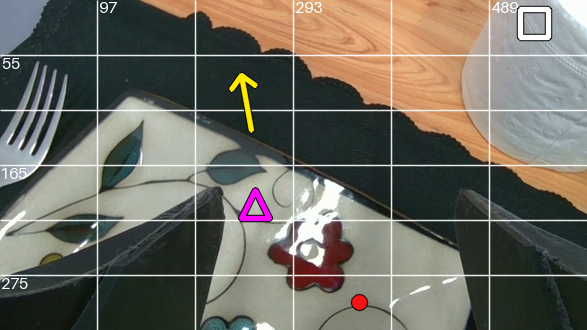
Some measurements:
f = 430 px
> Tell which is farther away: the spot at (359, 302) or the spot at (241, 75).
the spot at (241, 75)
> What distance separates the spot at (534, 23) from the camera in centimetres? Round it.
19 cm
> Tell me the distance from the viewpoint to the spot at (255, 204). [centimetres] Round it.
22 cm
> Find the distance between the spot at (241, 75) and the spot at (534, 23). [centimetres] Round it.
16 cm
